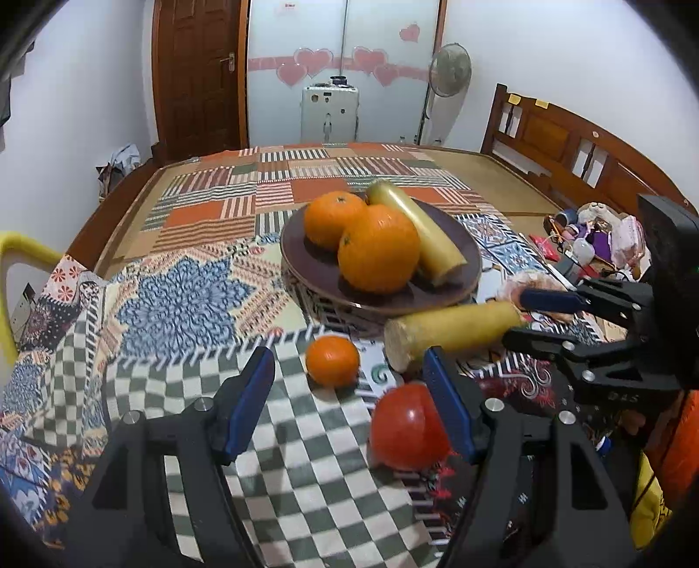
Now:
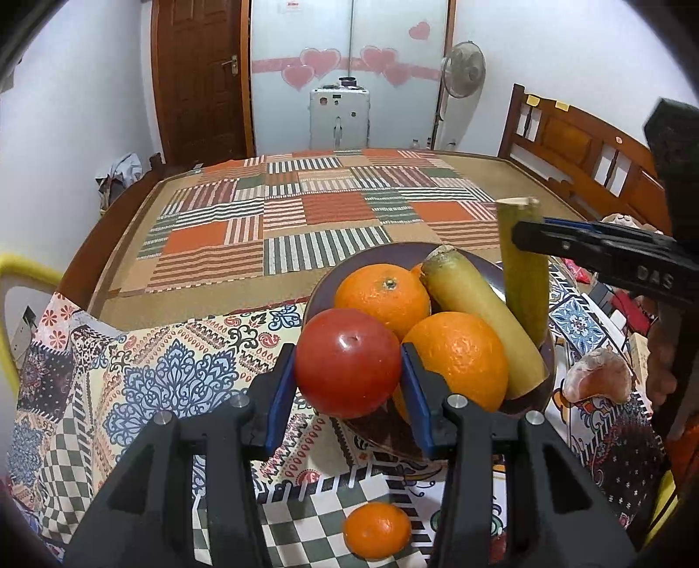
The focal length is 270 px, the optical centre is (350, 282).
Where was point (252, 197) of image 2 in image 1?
[246, 181]
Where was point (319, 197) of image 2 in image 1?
[306, 181]
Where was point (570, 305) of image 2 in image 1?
[512, 247]
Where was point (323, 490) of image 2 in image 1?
[286, 341]
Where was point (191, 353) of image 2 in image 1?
[197, 262]
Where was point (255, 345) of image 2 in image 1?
[246, 254]
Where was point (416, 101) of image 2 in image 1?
[404, 100]
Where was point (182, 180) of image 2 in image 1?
[181, 167]
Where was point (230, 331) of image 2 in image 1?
[228, 247]
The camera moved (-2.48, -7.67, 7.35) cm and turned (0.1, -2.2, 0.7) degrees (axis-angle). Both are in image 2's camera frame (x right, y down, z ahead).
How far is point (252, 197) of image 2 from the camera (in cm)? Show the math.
Same point in image 1: (246, 181)
Lens distortion: too large to triangulate
Depth by eye ≈ 76.9 cm
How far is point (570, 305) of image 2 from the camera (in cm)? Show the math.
Same point in image 1: (512, 247)
Lens distortion: too large to triangulate
Depth by eye ≈ 23.2 cm
